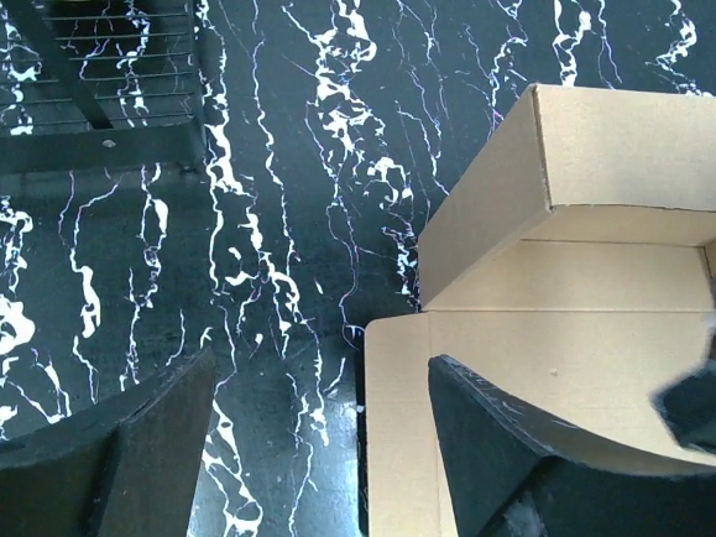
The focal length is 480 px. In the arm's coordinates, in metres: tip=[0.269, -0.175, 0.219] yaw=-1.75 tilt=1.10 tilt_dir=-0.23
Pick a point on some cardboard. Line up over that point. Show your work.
Cardboard: pixel (571, 253)
Where the gripper would land: (293, 392)
Offset right in the image ≈ 0.226 m
Offset up in the image ≈ 0.117 m
Image right, in the arm's axes = (cos(yaw), sin(yaw)) = (cos(-1.75), sin(-1.75)) = (-0.178, -0.984)
Image up, in the arm's axes = (-sin(yaw), cos(yaw)) = (0.984, -0.178)
Move = offset right × image right + offset up × image up = 0.226 × (-0.178, -0.984) + 0.117 × (0.984, -0.178) = (0.075, -0.243) m
Goal = tip + move = (0.269, -0.175) + (0.075, -0.243) = (0.344, -0.418) m
Distance to move = √(0.075² + (-0.243)²) = 0.254 m
Lined up already (within 0.02 m)? 0.254 ≥ 0.02, so no
